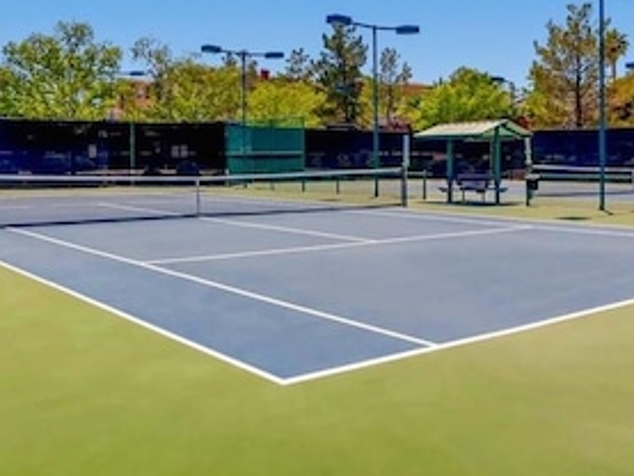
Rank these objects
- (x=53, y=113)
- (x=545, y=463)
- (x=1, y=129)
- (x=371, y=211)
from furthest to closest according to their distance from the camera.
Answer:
(x=53, y=113)
(x=1, y=129)
(x=371, y=211)
(x=545, y=463)

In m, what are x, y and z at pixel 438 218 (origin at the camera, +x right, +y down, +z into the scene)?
(2.52, -0.43, 16.14)

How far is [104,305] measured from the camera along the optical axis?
7.36m

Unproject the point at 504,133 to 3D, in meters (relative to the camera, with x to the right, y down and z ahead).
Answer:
(4.96, -2.75, 20.24)

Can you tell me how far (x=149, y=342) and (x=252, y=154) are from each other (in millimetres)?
21167

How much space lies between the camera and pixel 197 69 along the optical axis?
166 ft

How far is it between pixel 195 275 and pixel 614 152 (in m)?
25.3

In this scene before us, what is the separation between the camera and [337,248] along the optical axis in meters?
11.3

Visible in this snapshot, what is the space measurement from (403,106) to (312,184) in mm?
39722

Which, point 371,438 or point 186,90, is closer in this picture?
point 371,438

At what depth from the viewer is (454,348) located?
218 inches

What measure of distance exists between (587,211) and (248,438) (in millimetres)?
15004

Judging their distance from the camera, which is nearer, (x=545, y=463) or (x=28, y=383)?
(x=545, y=463)

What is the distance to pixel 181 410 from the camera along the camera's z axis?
14.6ft

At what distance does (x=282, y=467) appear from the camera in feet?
12.0

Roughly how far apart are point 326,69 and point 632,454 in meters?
56.8

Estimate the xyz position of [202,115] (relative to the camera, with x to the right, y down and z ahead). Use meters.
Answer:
(-7.02, -7.72, 49.17)

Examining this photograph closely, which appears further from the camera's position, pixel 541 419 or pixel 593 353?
pixel 593 353

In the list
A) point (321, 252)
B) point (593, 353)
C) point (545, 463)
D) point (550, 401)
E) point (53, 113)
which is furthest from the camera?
point (53, 113)

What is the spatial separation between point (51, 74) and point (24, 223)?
3340 cm

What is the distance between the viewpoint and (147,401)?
460cm

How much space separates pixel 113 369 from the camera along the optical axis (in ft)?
17.3

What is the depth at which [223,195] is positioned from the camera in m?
24.7
